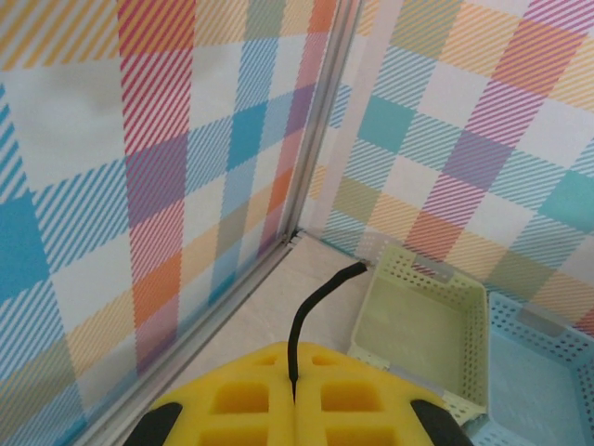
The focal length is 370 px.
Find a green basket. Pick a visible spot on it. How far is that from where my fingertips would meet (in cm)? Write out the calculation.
Where the fingertips would meet: pixel (294, 362), depth ~ 9.3 cm
Green basket: pixel (421, 327), depth ~ 69.9 cm
Ahead = object depth - fingertip depth = 69.9 - 9.3 = 60.6 cm
Right of the fingertips ~ 25.0 cm
Down from the fingertips ~ 16.3 cm
Straight-line distance = sqrt(ahead**2 + right**2 + down**2) = sqrt(60.6**2 + 25.0**2 + 16.3**2) = 67.6 cm
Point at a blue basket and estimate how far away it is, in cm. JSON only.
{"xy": [541, 360], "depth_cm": 69.6}
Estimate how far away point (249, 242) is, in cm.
73.8
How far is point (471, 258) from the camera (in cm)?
72.7
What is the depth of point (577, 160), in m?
0.573
